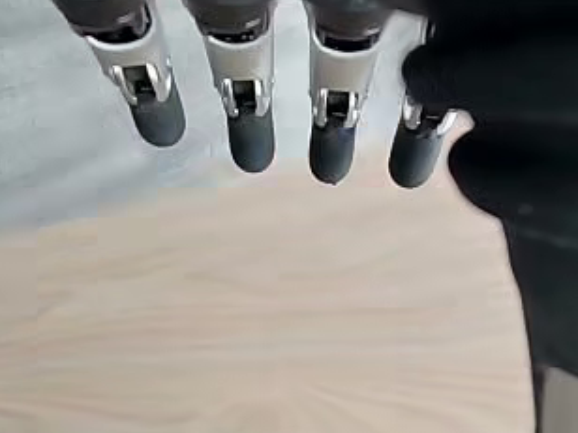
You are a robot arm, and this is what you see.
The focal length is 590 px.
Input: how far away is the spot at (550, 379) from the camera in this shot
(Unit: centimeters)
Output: 7.0
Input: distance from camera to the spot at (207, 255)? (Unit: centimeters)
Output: 45.6
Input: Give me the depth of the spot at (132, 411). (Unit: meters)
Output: 0.512
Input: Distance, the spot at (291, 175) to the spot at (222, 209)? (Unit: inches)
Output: 2.5
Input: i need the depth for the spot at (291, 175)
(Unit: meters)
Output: 0.414
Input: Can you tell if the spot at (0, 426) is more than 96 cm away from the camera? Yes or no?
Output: No
